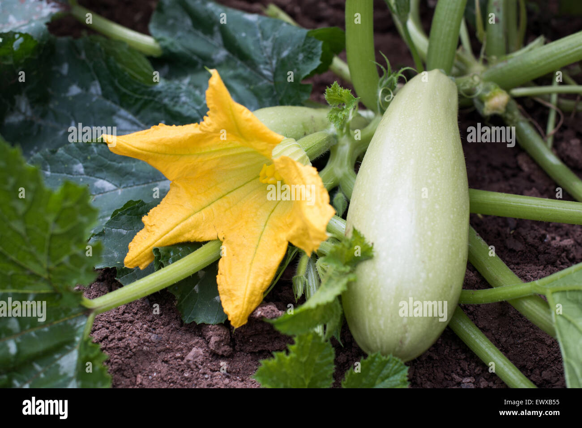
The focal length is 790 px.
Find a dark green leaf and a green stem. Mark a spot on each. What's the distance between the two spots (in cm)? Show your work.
Dark green leaf: at (103, 175), depth ≈ 59.4 cm
Green stem: at (158, 278), depth ≈ 48.5 cm
Offset in the image plane ≈ 9.1 cm
Depth offset = 59.4 - 48.5 = 10.9 cm
Total distance = √(offset in the image plane² + depth offset²) = √(9.1² + 10.9²) = 14.2 cm
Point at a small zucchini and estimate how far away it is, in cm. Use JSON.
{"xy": [409, 223], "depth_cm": 46.0}
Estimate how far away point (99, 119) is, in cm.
63.6
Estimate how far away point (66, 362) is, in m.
0.45
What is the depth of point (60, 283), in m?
0.45
